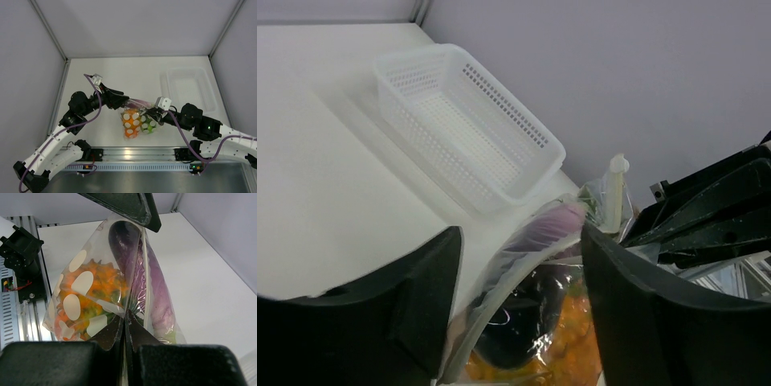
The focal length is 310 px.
Depth estimate for the spot at column 343, row 265, please.
Approximately 15.7 inches.
What's the depth of the spot at column 303, row 52 in this frame?
Approximately 22.2 inches.
Is the distance from the camera to the spot at column 386, row 300 greater than the distance to the spot at column 693, row 78? Write 1 for yes and 0 for no.
0
Along the viewing direction, how far away is the spot at column 572, row 142?
Approximately 32.5 inches.
Report the depth value at the spot at column 384, row 59.
Approximately 20.5 inches.
Please report the distance between the lens and the spot at column 505, row 59.
Approximately 31.9 inches.
